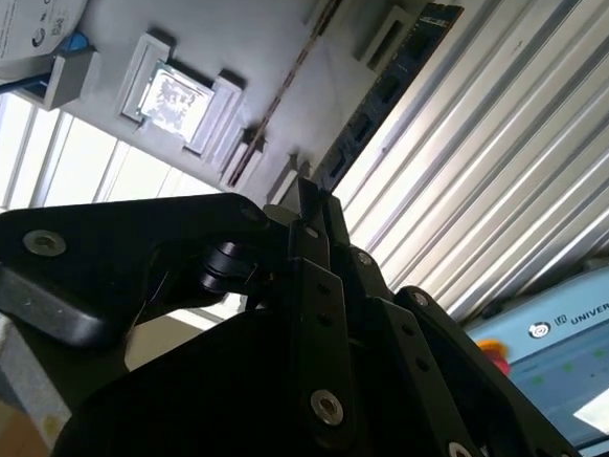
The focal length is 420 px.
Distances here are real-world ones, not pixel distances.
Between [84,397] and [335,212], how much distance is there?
0.097 meters

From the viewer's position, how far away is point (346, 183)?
30.2 cm

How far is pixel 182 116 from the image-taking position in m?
0.253

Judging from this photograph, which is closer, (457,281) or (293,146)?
(293,146)

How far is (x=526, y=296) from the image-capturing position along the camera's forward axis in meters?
0.361

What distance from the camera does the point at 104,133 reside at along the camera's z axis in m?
0.275

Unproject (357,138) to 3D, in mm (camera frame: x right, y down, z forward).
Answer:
(19, -32, 149)

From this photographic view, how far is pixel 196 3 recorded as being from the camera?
0.232m

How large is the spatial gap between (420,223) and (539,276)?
4.83 inches

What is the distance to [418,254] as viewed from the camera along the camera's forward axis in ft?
1.102

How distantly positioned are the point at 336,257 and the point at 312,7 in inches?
6.98

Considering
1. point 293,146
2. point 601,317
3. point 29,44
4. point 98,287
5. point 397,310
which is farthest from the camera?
point 601,317

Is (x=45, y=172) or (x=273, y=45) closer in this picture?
(x=273, y=45)

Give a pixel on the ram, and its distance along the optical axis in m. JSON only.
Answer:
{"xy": [287, 81], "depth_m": 0.254}

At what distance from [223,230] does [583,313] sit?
340 mm

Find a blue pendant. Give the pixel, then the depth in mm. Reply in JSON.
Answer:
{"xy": [580, 356], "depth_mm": 356}

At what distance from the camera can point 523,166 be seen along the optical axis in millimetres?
300

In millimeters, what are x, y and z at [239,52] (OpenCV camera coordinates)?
(-40, -106, 247)

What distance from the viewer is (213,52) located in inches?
9.69
